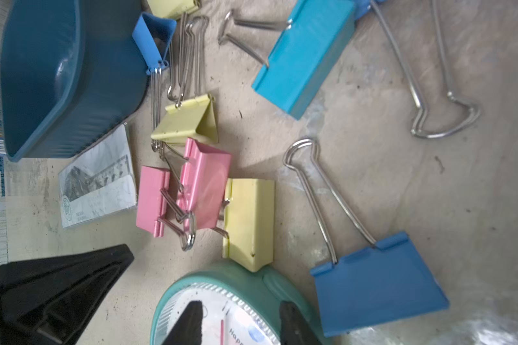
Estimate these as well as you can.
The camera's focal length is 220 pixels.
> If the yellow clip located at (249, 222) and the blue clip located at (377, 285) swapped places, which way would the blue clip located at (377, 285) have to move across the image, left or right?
left
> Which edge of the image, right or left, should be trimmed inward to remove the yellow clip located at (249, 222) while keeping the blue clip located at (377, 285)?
left
